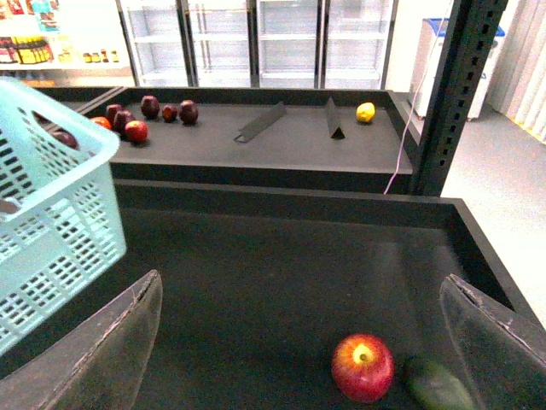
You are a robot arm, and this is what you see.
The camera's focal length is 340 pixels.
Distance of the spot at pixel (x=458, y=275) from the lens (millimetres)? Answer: Approximately 654 mm
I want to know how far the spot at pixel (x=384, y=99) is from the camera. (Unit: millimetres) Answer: Approximately 1413 mm
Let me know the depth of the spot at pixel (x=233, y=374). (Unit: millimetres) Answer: Approximately 492 mm
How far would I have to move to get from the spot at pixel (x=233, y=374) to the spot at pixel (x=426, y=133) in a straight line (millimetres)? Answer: Approximately 605 mm
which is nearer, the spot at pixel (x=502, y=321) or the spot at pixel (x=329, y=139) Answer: The spot at pixel (x=502, y=321)
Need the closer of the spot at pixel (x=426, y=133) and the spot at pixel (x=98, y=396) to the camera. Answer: The spot at pixel (x=98, y=396)
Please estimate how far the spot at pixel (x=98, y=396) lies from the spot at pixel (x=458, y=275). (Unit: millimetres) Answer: Approximately 712 mm
